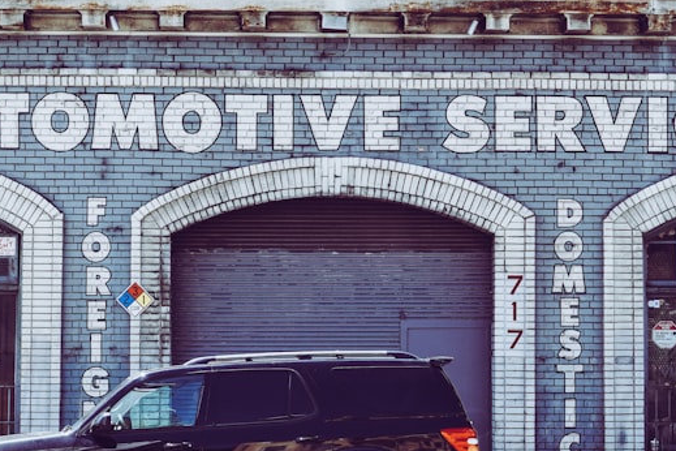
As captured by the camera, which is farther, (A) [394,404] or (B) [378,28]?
(B) [378,28]

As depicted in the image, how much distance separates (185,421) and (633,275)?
6485 millimetres

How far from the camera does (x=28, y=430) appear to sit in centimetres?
1666

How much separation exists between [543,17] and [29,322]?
679 cm

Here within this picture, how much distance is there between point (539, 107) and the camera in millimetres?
17231

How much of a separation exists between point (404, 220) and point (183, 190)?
2.64 metres

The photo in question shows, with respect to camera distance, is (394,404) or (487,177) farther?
(487,177)

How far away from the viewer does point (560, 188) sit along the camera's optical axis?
17.2 m

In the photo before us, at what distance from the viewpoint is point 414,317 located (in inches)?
691

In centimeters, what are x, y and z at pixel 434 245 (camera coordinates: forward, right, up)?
(1759, 114, -24)

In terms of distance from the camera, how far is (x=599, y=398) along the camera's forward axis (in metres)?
17.0

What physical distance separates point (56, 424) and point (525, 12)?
7028 millimetres

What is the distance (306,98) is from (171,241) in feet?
7.49

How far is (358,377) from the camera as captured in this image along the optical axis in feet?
42.9

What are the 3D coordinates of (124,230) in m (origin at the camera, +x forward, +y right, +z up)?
(16.88, -2.42, -0.05)

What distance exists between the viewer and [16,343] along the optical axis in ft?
55.7

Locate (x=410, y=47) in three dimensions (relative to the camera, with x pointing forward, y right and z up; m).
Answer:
(17.22, 0.84, 2.05)

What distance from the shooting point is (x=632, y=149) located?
56.7 feet

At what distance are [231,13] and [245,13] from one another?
19cm

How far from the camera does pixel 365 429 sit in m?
12.8

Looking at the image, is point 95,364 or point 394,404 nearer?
point 394,404
